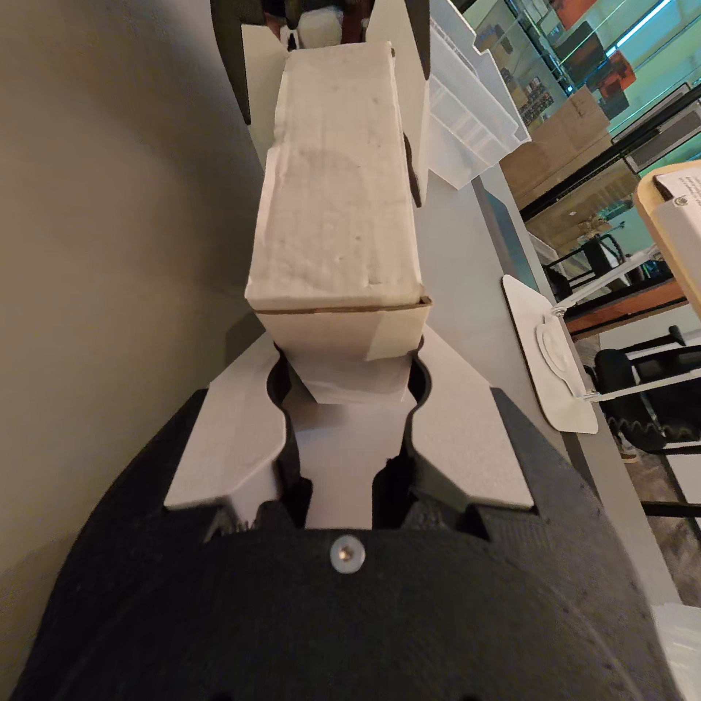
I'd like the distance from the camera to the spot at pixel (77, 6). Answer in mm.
Estimated at 182 millimeters.
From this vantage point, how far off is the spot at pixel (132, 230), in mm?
Depth: 154 millimeters.
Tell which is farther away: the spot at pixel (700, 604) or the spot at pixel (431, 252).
The spot at pixel (700, 604), I'd say.
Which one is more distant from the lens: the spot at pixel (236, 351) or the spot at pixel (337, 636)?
The farther one is the spot at pixel (236, 351).
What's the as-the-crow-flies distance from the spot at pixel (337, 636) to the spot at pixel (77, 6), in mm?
About 334 millimeters.
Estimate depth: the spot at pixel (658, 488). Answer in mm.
Roughly 2851 millimeters.
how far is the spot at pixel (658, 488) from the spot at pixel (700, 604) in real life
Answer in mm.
About 872 millimeters apart.
